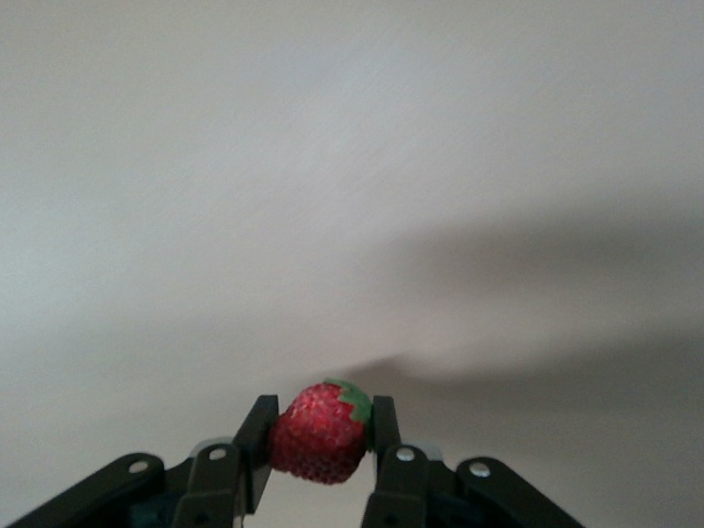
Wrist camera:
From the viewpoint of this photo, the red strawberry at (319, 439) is 133 millimetres away.
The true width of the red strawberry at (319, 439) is 30 millimetres.
